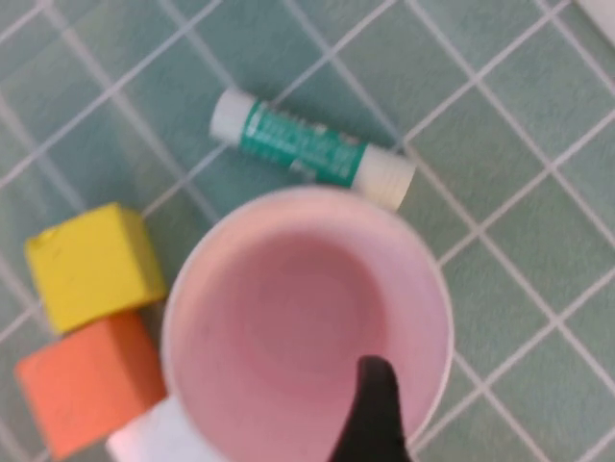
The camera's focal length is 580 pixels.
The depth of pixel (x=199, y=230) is 259 mm.
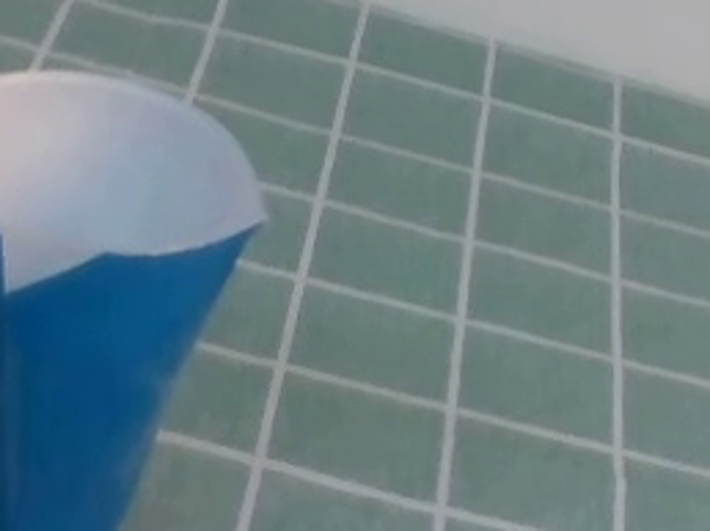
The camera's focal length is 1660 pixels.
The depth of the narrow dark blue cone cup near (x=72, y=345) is 296 mm.
